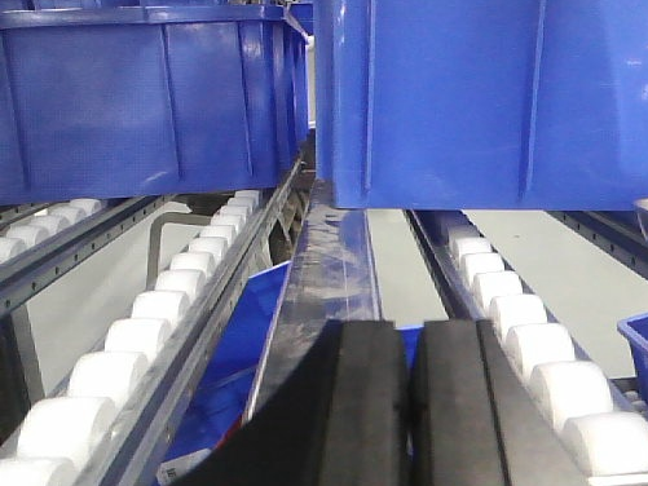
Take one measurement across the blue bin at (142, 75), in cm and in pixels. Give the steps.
Actual size ≈ 16.9 cm
Opposite edges: (140, 8), (147, 194)
Apparent size = sqrt((147 - 140)^2 + (194 - 8)^2) = 186 px
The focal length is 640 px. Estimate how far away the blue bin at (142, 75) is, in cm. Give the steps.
Depth = focal length * actual size / apparent size = 640 * 16.9 / 186 = 58.2 cm
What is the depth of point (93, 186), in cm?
58.9
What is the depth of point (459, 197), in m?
0.417
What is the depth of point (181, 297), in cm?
36.2
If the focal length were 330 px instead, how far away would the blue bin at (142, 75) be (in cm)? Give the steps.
Depth = focal length * actual size / apparent size = 330 * 16.9 / 186 = 30.0 cm
